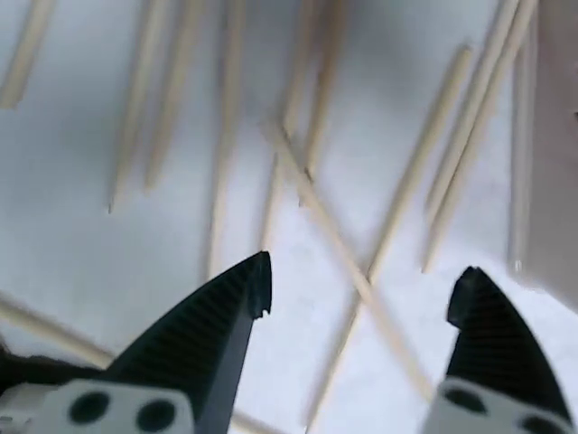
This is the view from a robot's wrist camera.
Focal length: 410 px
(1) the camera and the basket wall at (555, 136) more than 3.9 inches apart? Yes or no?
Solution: yes
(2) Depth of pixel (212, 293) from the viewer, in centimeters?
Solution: About 11.3 centimeters.
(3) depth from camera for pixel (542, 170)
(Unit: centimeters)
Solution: Depth: 18.4 centimeters.
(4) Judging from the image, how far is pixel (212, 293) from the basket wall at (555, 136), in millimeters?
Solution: Estimated: 157 millimeters.
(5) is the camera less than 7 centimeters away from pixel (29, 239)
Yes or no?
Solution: no
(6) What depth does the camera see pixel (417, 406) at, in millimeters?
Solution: I'd say 214 millimeters.
